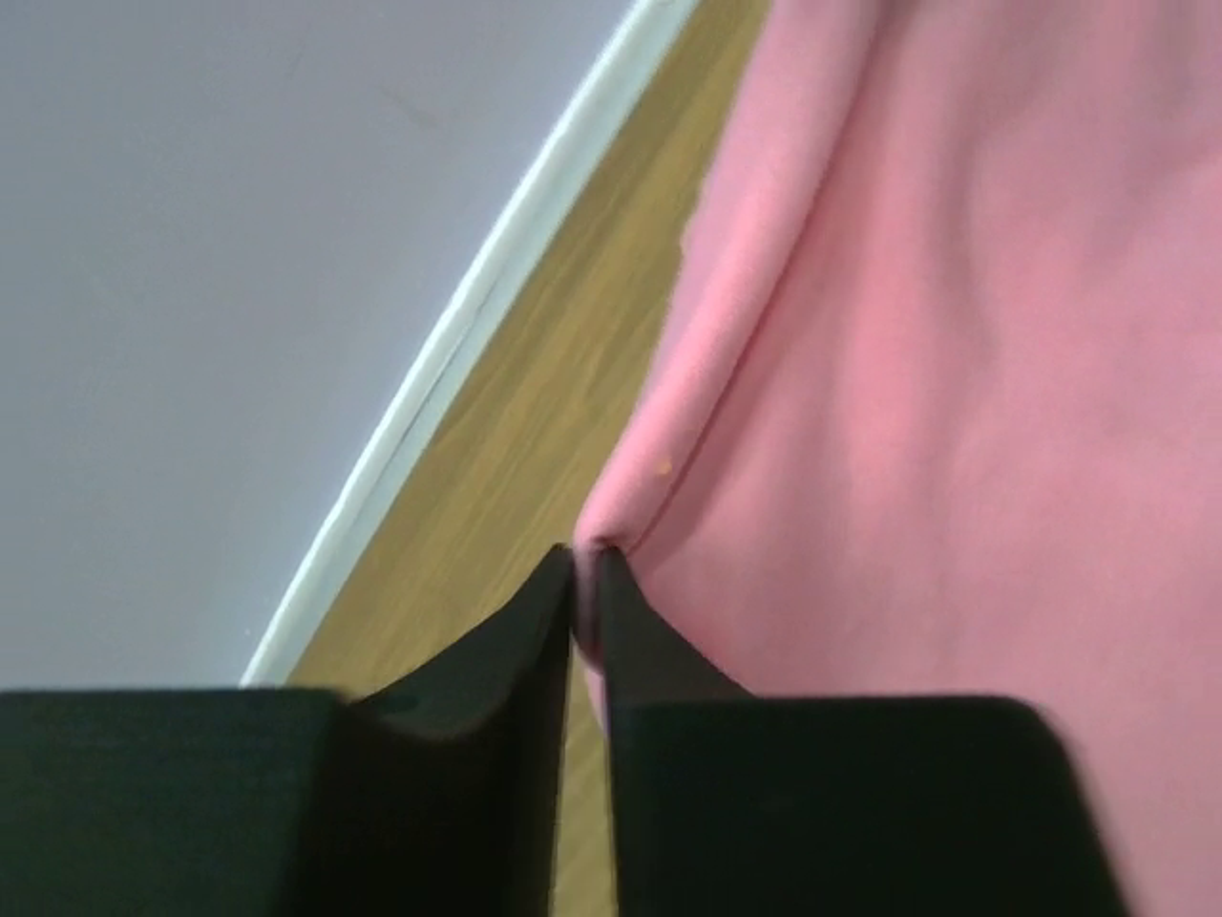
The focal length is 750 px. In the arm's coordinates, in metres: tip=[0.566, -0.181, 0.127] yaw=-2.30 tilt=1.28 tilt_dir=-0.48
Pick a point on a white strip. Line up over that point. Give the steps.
White strip: pixel (604, 100)
Going straight down, the gripper lands at: (723, 579)
Gap right in the image ≈ -0.074 m
Gap up in the image ≈ 0.222 m
Image right, in the arm's axes = (cos(yaw), sin(yaw)) = (cos(-2.30), sin(-2.30)) = (-0.666, -0.746)
Image up, in the arm's axes = (-sin(yaw), cos(yaw)) = (0.746, -0.666)
Move = gap right × image right + gap up × image up = -0.074 × (-0.666, -0.746) + 0.222 × (0.746, -0.666) = (0.215, -0.093) m
Target = tip + move = (0.566, -0.181) + (0.215, -0.093) = (0.781, -0.274) m
Length of the move = √(0.215² + (-0.093)²) = 0.234 m
Lined up to begin with (within 0.02 m)? 0.234 ≥ 0.02, so no
